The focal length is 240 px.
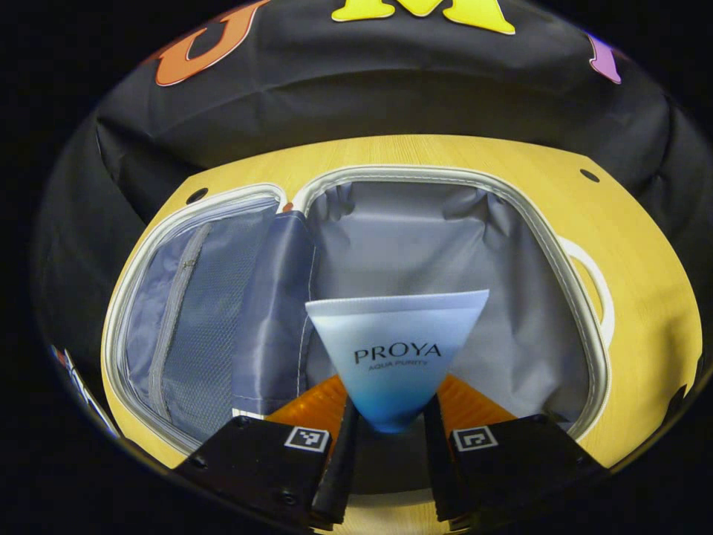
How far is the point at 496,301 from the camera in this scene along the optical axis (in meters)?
0.170

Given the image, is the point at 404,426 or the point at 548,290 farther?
the point at 548,290

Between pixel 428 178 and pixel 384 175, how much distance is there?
0.042 m

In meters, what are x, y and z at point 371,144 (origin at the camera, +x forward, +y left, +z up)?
(0.393, -0.019, 0.266)

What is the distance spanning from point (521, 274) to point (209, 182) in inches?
21.78

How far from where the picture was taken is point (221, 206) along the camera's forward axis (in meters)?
0.216

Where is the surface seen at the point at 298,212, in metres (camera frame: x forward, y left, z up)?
(0.176, 0.046, 0.049)

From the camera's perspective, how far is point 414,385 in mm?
83

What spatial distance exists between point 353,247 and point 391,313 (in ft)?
0.530

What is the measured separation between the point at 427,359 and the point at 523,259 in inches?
5.60

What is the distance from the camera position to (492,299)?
17.3 cm

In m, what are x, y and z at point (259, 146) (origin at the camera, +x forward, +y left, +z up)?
(0.409, 0.219, 0.286)

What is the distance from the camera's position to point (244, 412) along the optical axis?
87 millimetres

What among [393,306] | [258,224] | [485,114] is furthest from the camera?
[485,114]

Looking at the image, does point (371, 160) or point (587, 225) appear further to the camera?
point (371, 160)

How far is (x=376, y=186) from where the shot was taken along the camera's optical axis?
21.7 centimetres

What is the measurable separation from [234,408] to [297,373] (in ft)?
0.155

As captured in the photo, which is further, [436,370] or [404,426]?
[404,426]

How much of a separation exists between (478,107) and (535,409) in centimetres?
54.4

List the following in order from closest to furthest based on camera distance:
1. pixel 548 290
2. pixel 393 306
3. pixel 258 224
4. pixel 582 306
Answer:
pixel 393 306
pixel 582 306
pixel 548 290
pixel 258 224

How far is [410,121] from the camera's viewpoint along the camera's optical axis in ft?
1.215

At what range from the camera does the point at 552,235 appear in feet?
0.414

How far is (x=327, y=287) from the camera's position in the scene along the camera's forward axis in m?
0.197
